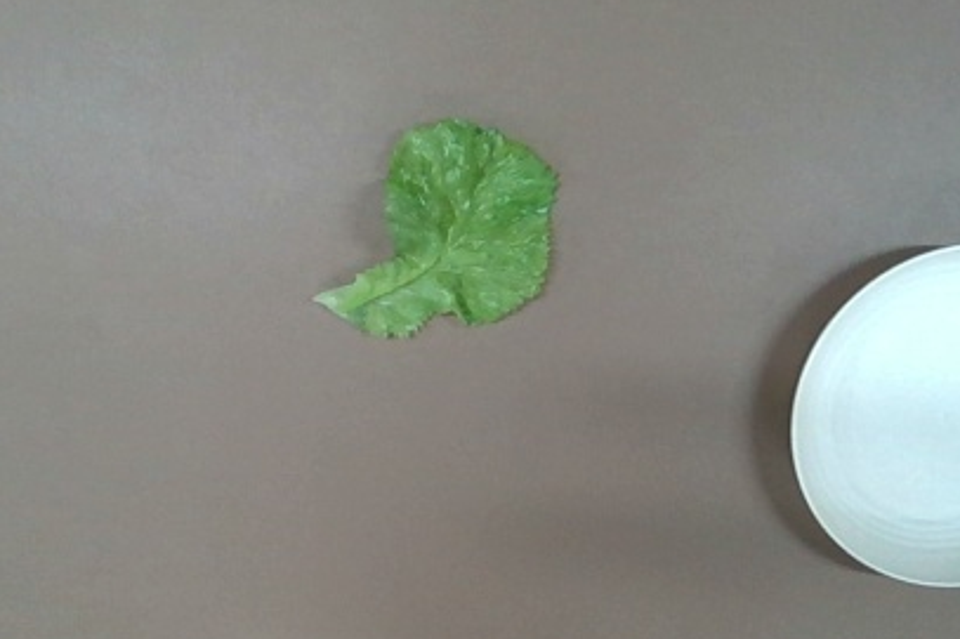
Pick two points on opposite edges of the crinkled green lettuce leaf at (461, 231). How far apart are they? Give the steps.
Real span ≈ 13.9 cm
Edge pixels: (407, 335), (509, 140)
Span in the image = sqrt((509 - 407)^2 + (335 - 140)^2) = 220 px
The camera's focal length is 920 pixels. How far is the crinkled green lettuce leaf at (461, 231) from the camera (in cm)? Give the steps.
Distance = focal length * real span / span in the image = 920 * 13.9 / 220 = 58.1 cm
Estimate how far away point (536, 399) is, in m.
0.616
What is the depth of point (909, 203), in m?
0.588
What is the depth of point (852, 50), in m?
0.571
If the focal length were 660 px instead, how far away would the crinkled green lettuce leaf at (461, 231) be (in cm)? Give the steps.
Distance = focal length * real span / span in the image = 660 * 13.9 / 220 = 41.7 cm
